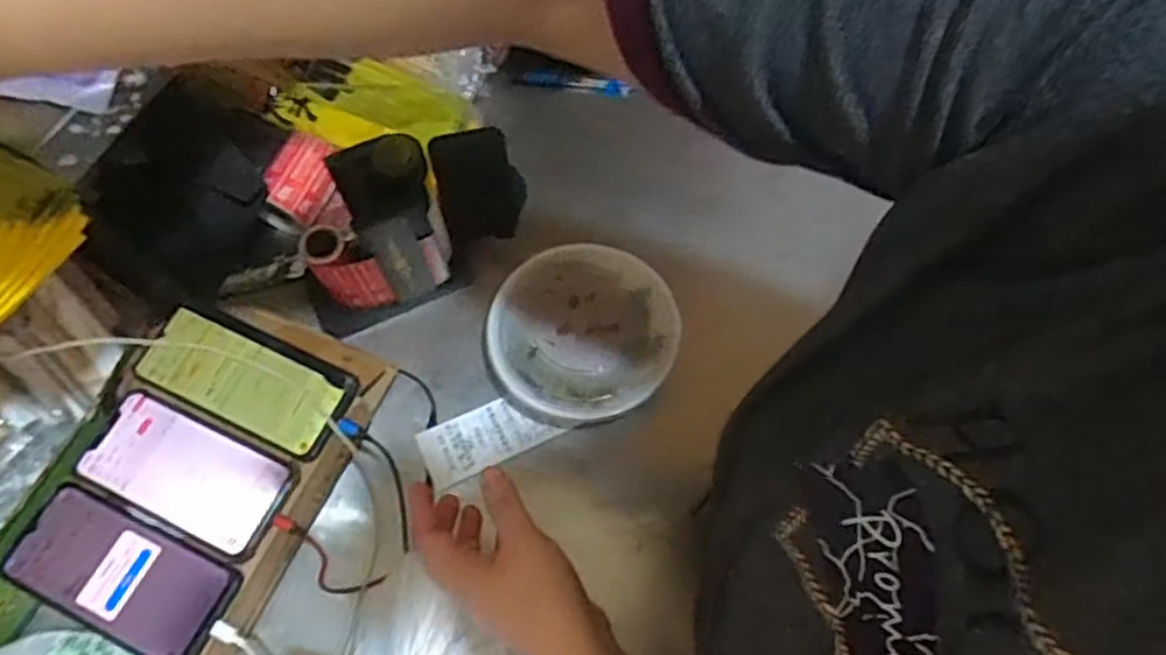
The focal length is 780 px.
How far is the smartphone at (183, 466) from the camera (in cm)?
59.6
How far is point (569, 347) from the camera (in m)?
0.686
